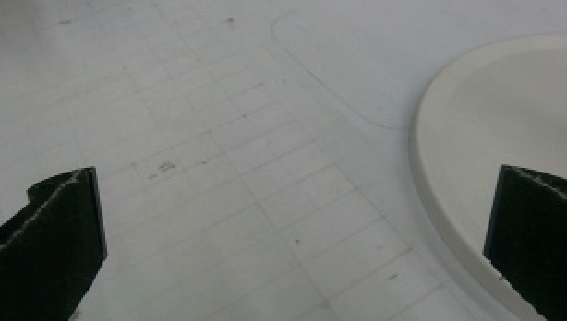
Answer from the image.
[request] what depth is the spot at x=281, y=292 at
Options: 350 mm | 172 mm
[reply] 172 mm
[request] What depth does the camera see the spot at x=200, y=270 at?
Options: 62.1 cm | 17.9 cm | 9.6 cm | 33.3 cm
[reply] 17.9 cm
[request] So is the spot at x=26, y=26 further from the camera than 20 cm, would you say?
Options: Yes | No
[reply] Yes
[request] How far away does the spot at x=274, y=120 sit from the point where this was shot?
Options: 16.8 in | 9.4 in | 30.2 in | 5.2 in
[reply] 9.4 in
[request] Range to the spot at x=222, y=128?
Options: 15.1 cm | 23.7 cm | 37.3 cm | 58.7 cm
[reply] 23.7 cm
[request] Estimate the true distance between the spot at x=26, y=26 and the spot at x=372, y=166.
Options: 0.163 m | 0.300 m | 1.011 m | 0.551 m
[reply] 0.300 m
